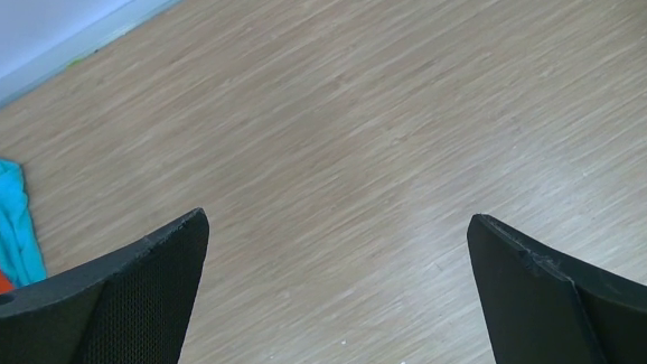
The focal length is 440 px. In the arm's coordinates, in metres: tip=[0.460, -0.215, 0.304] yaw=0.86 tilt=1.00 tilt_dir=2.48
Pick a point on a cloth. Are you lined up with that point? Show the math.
Cloth: at (16, 250)
Going straight down, the gripper lands at: (365, 220)
Error right in the image ≈ -0.348 m
Error up in the image ≈ -0.030 m
Image right, in the arm's axes = (cos(yaw), sin(yaw)) = (cos(0.86), sin(0.86)) = (0.652, 0.758)
Image up, in the arm's axes = (-sin(yaw), cos(yaw)) = (-0.758, 0.652)
Move = error right · image right + error up · image up = -0.348 · (0.652, 0.758) + (-0.030) · (-0.758, 0.652) = (-0.204, -0.283) m
New position = tip + move = (0.460, -0.215) + (-0.204, -0.283) = (0.256, -0.498) m
Length of the move = √((-0.204)² + (-0.283)²) = 0.349 m
Lined up (within 0.02 m)? 0.349 ≥ 0.02, so no
